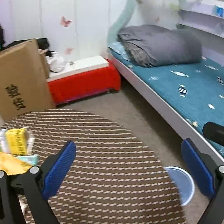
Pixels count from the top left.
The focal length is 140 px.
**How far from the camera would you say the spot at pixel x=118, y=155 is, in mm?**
261 millimeters

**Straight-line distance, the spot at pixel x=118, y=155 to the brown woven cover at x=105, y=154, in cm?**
2.6 centimeters

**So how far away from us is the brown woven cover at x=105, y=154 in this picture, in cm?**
26.3 centimeters

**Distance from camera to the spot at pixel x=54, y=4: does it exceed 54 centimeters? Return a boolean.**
true

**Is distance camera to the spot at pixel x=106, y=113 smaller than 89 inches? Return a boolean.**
true

